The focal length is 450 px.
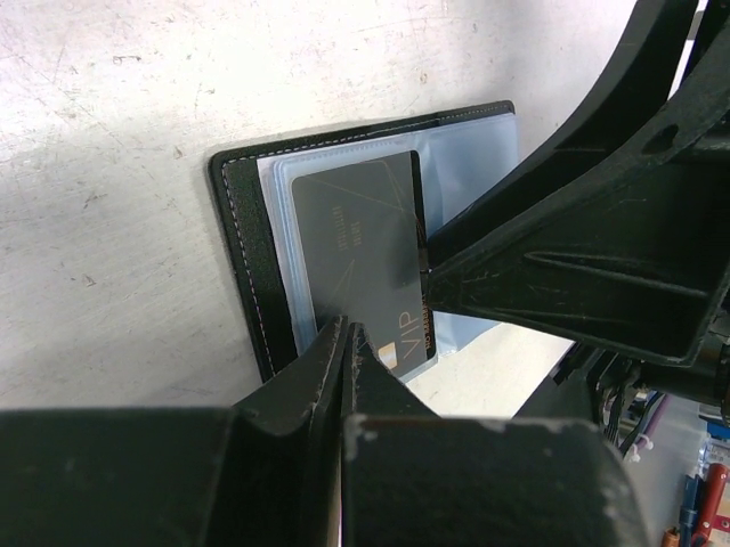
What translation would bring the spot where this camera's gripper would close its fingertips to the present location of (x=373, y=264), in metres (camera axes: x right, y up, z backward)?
(0.009, 0.022, -0.008)

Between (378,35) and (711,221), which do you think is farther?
(378,35)

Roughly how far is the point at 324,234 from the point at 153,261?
5.1cm

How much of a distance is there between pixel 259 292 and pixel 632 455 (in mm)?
433

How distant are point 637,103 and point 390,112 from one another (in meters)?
0.083

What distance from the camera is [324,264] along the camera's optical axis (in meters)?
0.145

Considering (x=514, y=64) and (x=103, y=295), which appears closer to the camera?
(x=103, y=295)

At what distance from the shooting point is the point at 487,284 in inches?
5.75

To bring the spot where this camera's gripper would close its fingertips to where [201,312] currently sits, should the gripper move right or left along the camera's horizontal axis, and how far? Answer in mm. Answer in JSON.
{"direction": "left", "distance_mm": 41}

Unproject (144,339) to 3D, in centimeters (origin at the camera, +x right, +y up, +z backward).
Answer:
(-5.8, -1.6, -11.9)

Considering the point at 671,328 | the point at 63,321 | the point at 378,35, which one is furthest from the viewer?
the point at 378,35

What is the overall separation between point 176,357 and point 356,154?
8.3 cm

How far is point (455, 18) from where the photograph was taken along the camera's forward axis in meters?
0.187

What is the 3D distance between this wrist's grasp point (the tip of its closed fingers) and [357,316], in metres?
0.009

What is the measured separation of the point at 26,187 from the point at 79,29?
3.8cm

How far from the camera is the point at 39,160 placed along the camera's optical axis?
0.326 feet

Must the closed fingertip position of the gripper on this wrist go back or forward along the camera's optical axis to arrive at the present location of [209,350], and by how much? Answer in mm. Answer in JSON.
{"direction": "back", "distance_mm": 18}

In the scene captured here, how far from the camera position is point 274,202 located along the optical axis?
13.2cm

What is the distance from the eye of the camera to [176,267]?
12.2 centimetres

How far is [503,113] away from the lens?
20.5 cm

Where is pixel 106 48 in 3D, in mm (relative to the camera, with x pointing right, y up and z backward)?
(-61, 55, -105)

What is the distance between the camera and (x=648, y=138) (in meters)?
0.118

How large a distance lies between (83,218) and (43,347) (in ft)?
0.104

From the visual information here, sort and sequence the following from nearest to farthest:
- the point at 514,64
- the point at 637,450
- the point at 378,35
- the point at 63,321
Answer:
1. the point at 63,321
2. the point at 378,35
3. the point at 514,64
4. the point at 637,450

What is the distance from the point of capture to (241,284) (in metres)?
0.131

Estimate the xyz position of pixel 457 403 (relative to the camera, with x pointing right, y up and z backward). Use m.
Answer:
(0.047, -0.062, -0.221)

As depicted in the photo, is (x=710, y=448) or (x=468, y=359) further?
(x=710, y=448)
